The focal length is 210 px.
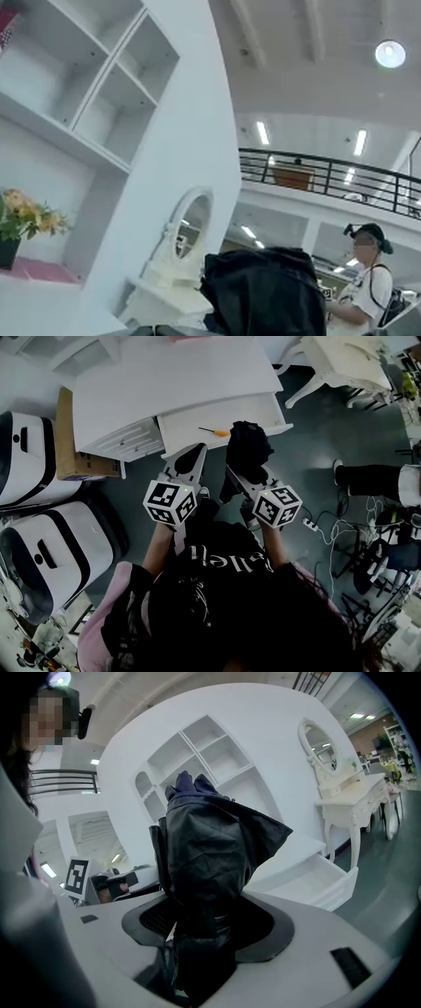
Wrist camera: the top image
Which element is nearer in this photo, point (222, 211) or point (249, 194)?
point (222, 211)

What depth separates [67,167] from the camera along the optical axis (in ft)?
2.546

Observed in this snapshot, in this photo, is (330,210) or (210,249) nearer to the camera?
(210,249)

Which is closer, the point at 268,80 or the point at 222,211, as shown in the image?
the point at 222,211

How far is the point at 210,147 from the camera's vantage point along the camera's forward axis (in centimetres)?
190.1

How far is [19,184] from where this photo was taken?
59.1 centimetres

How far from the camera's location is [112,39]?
763 millimetres

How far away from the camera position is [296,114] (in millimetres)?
5739

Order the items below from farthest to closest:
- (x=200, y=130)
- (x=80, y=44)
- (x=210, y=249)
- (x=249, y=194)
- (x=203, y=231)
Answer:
(x=249, y=194) → (x=210, y=249) → (x=203, y=231) → (x=200, y=130) → (x=80, y=44)

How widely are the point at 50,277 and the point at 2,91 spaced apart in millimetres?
639

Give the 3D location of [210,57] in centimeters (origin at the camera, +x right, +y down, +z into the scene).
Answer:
(2.4, -91.0, 177.5)

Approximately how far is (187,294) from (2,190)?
1.333 metres

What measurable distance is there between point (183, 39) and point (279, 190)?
365.8 cm

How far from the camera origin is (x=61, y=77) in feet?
2.406

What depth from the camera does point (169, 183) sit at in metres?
1.431

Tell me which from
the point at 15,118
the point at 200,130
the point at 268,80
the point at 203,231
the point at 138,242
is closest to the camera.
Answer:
the point at 15,118

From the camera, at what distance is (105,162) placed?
747mm

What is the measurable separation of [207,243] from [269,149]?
4732 mm

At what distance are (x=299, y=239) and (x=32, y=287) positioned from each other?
17.165 feet

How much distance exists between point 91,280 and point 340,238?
4.781 meters

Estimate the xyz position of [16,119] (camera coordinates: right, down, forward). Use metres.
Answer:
(-0.631, -0.211, 0.548)

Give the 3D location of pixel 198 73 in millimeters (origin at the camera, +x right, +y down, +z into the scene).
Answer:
(-68, -721, 1640)

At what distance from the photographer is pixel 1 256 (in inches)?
15.87
